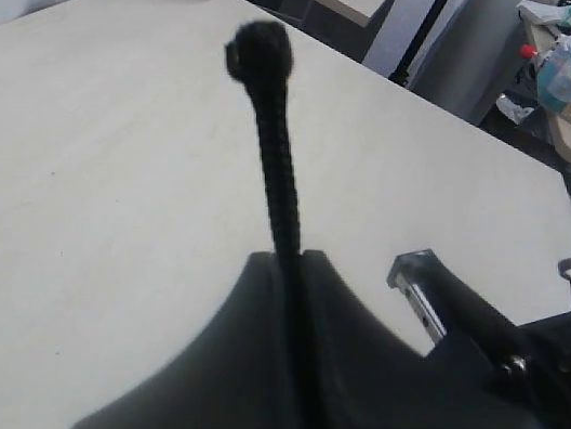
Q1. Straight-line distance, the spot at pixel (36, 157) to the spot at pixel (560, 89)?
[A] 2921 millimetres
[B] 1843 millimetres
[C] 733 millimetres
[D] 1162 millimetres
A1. D

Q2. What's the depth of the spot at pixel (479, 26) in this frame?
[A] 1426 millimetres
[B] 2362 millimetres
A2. B

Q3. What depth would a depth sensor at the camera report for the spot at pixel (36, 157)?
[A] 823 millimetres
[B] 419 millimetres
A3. B

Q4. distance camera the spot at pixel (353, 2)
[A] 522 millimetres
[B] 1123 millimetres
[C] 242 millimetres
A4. B

